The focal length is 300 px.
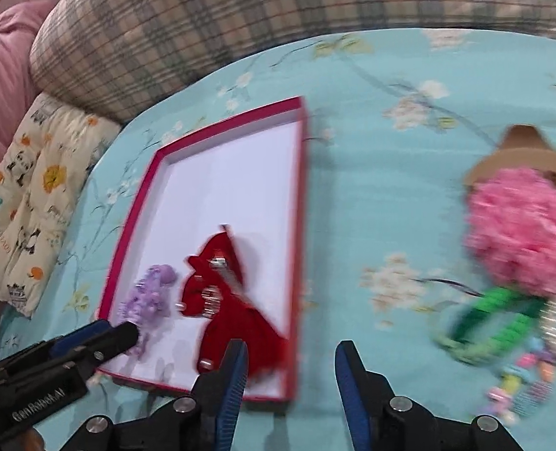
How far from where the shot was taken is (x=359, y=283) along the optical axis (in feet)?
0.646

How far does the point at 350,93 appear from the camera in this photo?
0.978ft

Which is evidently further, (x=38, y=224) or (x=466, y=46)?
(x=38, y=224)

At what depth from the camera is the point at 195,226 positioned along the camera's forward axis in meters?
0.299

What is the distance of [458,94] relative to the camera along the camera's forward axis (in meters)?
0.239

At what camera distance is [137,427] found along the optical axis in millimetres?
62

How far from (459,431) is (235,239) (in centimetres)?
23.1

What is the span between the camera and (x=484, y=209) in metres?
0.161

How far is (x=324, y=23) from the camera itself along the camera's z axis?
1.132 ft

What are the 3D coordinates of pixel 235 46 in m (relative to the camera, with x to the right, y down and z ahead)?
(-0.066, -0.282, 0.403)

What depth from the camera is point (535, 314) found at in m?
0.123

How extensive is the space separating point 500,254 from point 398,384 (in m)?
0.100

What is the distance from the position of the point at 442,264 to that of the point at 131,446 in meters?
0.198

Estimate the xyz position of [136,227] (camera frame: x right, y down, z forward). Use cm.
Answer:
(-16.7, -0.2, 32.8)

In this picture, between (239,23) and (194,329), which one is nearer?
(194,329)

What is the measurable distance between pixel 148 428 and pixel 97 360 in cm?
11.6

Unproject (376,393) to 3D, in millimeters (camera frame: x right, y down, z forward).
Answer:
(30, 50, 76)

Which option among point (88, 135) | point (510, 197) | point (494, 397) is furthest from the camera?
point (88, 135)

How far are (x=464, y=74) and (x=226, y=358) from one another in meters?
0.336

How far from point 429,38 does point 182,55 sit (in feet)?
1.205

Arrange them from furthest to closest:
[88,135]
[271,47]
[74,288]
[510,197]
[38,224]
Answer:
1. [88,135]
2. [38,224]
3. [271,47]
4. [74,288]
5. [510,197]

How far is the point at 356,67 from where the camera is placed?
304 millimetres

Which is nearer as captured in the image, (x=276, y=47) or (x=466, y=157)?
(x=466, y=157)
